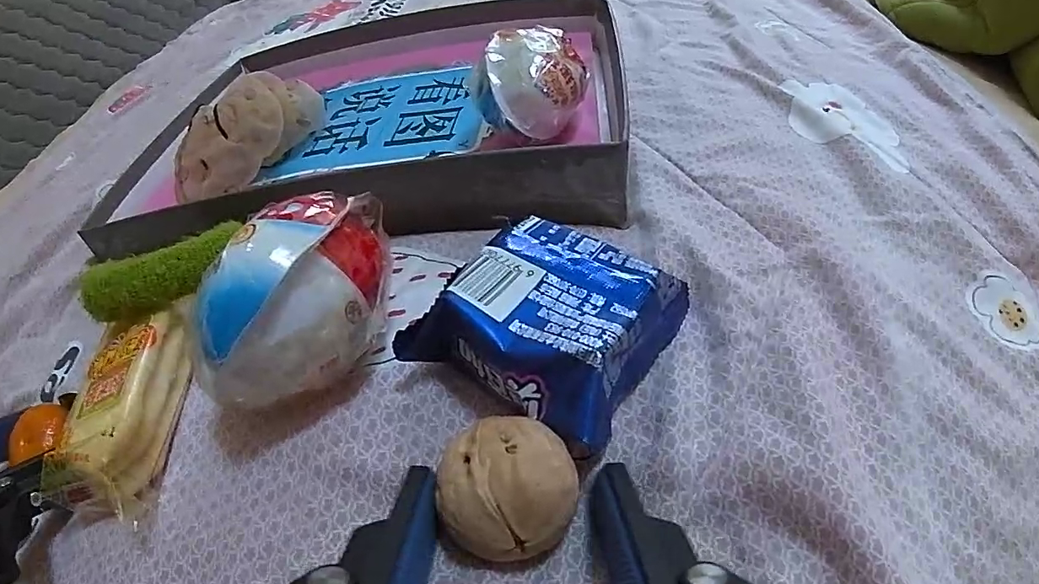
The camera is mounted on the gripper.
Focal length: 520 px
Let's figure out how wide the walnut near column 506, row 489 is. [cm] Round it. Approx. 3 cm
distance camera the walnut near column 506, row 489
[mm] Approx. 104 mm
